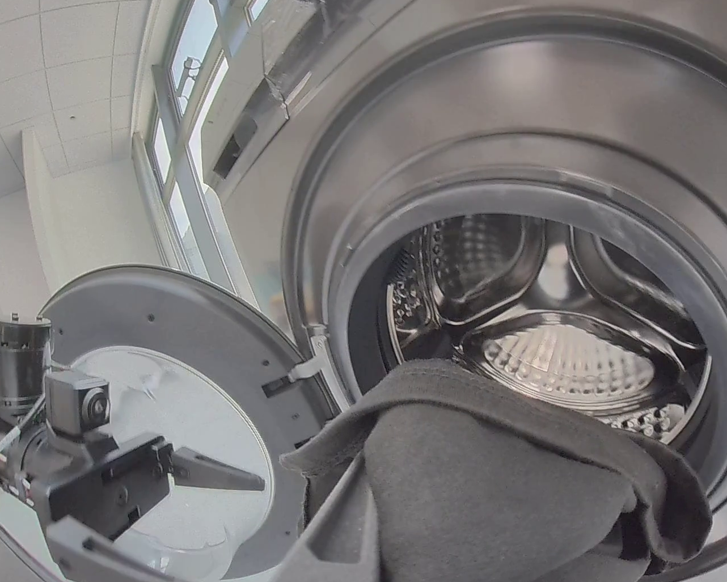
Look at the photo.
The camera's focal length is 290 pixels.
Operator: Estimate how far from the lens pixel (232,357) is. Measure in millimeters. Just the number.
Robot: 286
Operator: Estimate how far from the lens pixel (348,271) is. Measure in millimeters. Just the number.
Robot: 233
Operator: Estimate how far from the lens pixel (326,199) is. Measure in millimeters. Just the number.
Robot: 227
